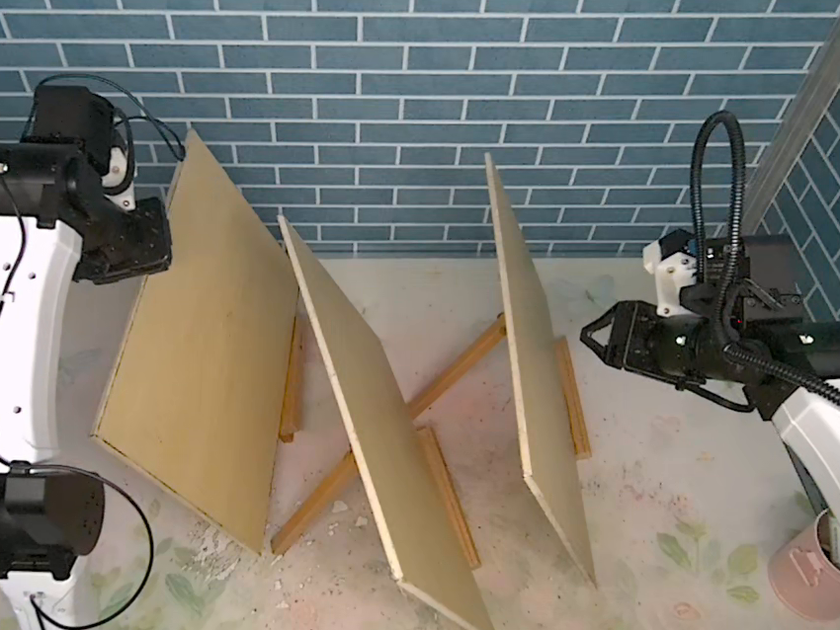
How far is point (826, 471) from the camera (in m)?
0.502
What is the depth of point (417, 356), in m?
1.102
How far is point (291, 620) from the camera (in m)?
0.856
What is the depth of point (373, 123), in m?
1.070
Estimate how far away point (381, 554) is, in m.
0.578
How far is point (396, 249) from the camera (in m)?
1.265
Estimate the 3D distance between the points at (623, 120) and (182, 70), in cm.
63.8
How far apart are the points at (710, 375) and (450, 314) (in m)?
0.546
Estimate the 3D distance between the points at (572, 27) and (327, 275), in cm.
45.9
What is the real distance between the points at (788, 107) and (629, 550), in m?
0.676
